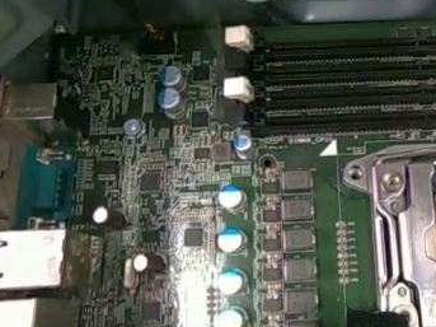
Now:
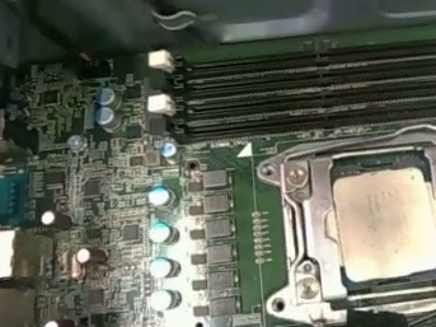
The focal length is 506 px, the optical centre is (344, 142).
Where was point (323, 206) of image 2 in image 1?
[423, 220]
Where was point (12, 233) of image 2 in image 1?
[62, 233]
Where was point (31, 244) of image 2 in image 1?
[79, 246]
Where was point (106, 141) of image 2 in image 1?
[167, 129]
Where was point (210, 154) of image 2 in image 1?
[288, 150]
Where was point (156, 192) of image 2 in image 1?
[228, 192]
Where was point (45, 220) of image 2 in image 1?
[96, 218]
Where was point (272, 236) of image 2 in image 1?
[359, 251]
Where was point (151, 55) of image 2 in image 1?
[228, 30]
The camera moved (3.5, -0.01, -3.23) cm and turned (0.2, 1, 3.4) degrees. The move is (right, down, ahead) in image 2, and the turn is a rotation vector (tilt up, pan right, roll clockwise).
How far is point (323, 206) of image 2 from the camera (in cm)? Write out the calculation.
Match in image 1: (423, 220)
Lens distortion: small
Without the rotation = (423, 220) rotated by (-0.2, -1, -3.4) degrees = (419, 217)
Disparity in x = 419 - 323 = 96 px
Pixels from centre = 419 - 344 = 75 px
Depth = (focal length × move right - pixels from centre × move ahead) / disparity = (506 × 3.5 - 75 × (-3.23)) / 96 = (1771 - (-242.25)) / 96 = 2013.25 / 96 = 21.0 cm
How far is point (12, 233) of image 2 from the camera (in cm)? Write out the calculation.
Match in image 1: (62, 233)
Lens distortion: too large to triangulate
Depth by eye ≈ 18.2 cm
